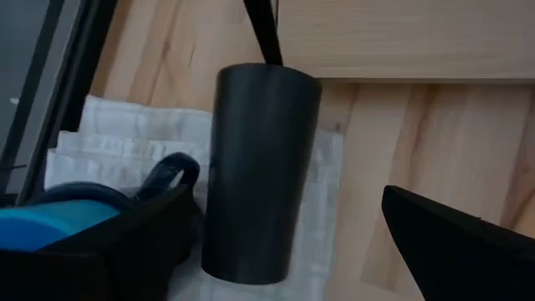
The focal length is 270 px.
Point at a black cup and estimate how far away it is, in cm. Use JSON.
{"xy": [260, 175], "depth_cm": 17.3}
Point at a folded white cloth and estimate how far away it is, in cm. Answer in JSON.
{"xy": [125, 137], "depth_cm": 24.9}
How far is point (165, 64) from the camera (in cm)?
25.8
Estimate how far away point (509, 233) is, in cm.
6.6
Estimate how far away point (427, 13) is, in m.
0.198
